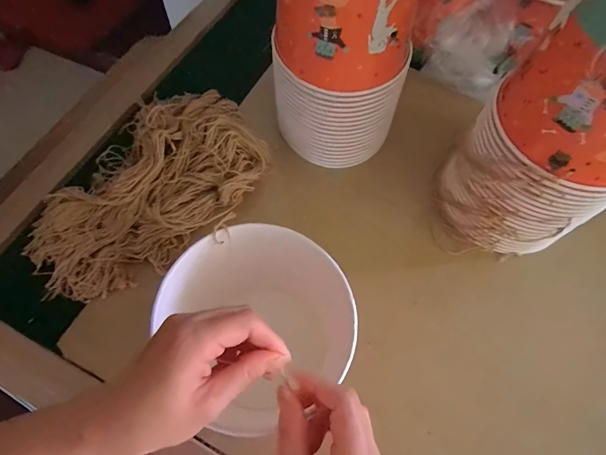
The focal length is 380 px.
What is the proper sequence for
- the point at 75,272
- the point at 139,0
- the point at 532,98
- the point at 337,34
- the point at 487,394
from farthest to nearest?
1. the point at 139,0
2. the point at 487,394
3. the point at 75,272
4. the point at 337,34
5. the point at 532,98

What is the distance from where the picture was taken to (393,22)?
1.171ft

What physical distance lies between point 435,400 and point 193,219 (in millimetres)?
394

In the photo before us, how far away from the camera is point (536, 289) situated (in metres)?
0.529

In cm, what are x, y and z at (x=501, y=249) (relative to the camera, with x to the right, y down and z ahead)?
(24.3, 2.7, 46.5)

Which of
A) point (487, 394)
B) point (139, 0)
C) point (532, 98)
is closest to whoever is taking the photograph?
point (532, 98)

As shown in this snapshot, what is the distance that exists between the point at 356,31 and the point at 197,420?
34.0cm

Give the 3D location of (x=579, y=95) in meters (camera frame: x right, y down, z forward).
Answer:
(0.212, -0.101, 0.292)

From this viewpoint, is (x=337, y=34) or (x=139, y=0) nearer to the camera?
(x=337, y=34)

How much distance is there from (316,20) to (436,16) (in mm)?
292

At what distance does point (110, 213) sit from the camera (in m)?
0.446

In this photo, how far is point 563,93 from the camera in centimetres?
30.2

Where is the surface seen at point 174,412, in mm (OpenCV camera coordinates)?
(-72, 104, 214)

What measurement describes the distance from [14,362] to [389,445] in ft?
1.625

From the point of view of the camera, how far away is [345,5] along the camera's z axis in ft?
1.090

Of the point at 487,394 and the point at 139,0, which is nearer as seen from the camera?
the point at 487,394

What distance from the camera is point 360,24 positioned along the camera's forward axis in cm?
34.6

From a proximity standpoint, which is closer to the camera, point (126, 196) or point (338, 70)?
point (338, 70)

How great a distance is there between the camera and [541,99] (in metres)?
0.318

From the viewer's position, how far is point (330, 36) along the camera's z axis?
35.8 cm

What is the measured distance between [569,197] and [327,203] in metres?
0.293

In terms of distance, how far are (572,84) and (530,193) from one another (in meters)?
0.107

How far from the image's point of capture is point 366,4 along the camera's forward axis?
13.04 inches
